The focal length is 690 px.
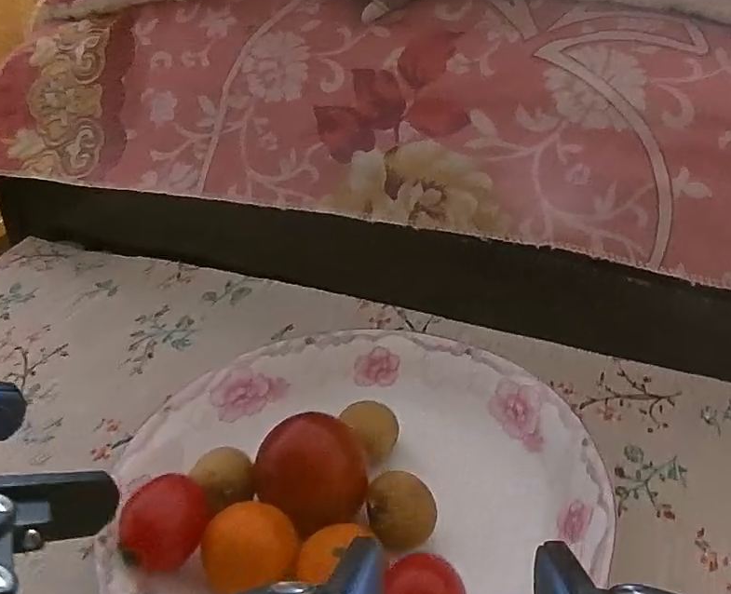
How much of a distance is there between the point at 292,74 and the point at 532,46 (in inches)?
4.85

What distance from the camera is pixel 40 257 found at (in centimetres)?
45.2

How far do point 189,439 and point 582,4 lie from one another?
10.00 inches

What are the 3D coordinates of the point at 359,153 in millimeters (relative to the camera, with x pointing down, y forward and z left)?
(-71, 340, 4)

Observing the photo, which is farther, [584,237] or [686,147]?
[584,237]

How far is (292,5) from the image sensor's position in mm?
343

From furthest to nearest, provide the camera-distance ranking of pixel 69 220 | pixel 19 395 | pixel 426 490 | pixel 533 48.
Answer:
pixel 69 220 → pixel 533 48 → pixel 426 490 → pixel 19 395

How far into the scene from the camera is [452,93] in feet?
1.03

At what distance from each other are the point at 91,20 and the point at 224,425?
0.30 meters

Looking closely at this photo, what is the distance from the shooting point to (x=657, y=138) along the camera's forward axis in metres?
0.28

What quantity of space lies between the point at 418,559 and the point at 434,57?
22.4 cm

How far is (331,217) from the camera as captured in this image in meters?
0.36

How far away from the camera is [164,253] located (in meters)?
0.43

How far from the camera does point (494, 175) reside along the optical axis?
1.022 feet

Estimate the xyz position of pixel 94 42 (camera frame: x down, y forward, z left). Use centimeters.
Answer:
(-16.6, 40.2, 17.6)

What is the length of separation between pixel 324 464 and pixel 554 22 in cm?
21.4

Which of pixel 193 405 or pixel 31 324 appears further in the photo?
pixel 31 324

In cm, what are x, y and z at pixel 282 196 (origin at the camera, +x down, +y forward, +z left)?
(-5.4, 36.6, 4.4)

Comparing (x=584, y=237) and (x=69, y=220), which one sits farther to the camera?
(x=69, y=220)

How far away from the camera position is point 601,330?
31.7 cm

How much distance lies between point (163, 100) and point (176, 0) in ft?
0.20

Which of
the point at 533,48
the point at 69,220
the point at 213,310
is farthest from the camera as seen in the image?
the point at 69,220

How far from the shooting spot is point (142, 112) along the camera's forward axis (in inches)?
15.95
